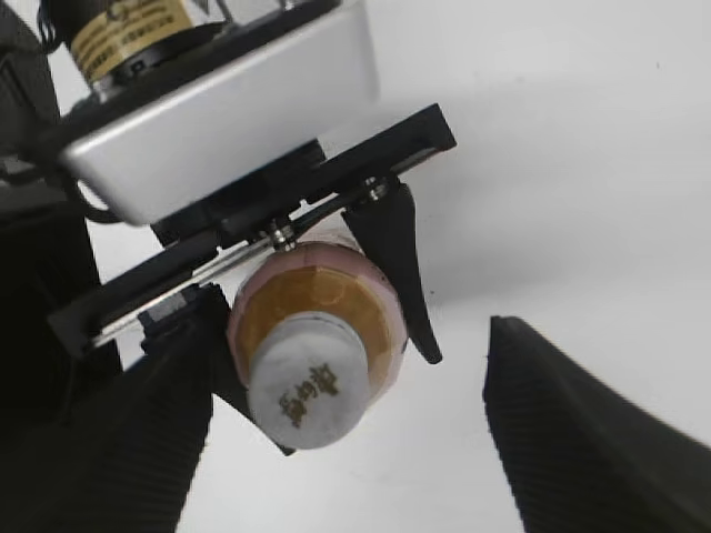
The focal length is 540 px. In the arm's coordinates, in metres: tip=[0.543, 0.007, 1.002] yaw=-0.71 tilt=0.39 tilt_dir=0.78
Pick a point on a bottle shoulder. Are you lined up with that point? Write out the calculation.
Bottle shoulder: pixel (321, 294)
Going straight down, the gripper lands at: (349, 345)
Offset right in the image ≈ -0.007 m
Offset up in the image ≈ 0.008 m
Image right, in the arm's axes = (cos(yaw), sin(yaw)) = (cos(-0.71), sin(-0.71)) = (0.758, -0.652)
Image up, in the arm's axes = (-sin(yaw), cos(yaw)) = (0.652, 0.758)
Move = offset right × image right + offset up × image up = -0.007 × (0.758, -0.652) + 0.008 × (0.652, 0.758) = (0.000, 0.011) m
Goal = tip + move = (0.543, 0.007) + (0.000, 0.011) = (0.543, 0.018) m
Length of the move = √(0.000² + 0.011²) = 0.011 m
Lined up (within 0.02 m)? 0.011 < 0.02, so yes
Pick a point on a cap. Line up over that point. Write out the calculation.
Cap: pixel (308, 390)
Going straight down, the gripper lands at: (349, 345)
Offset right in the image ≈ -0.010 m
Offset up in the image ≈ -0.011 m
Image right, in the arm's axes = (cos(yaw), sin(yaw)) = (cos(-0.71), sin(-0.71)) = (0.758, -0.652)
Image up, in the arm's axes = (-sin(yaw), cos(yaw)) = (0.652, 0.758)
Move = offset right × image right + offset up × image up = -0.010 × (0.758, -0.652) + (-0.011) × (0.652, 0.758) = (-0.015, -0.002) m
Goal = tip + move = (0.543, 0.007) + (-0.015, -0.002) = (0.528, 0.005) m
Length of the move = √((-0.015)² + (-0.002)²) = 0.015 m
Already lined up (within 0.02 m)? 0.015 < 0.02, so yes
